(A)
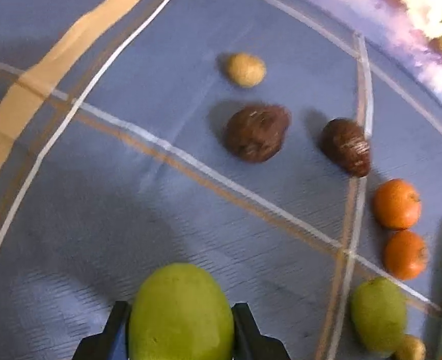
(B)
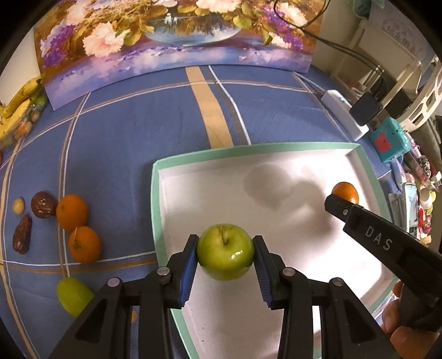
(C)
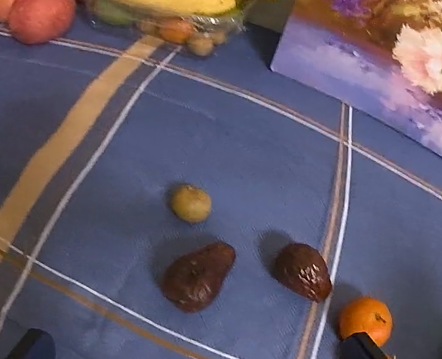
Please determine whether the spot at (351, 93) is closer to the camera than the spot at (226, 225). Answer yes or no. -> no
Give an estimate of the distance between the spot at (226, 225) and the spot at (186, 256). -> 4.8 centimetres
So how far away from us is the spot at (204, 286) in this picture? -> 18.8 centimetres
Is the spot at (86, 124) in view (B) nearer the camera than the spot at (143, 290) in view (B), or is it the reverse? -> the spot at (143, 290) in view (B)
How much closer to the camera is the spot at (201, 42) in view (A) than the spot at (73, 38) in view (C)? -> 11.3 centimetres
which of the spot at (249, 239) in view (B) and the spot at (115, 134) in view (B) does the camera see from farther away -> the spot at (115, 134) in view (B)
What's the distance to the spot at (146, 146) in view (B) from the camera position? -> 16.7 centimetres
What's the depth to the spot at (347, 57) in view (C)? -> 33.0 centimetres
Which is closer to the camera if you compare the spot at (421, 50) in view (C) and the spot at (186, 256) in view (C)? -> the spot at (186, 256) in view (C)
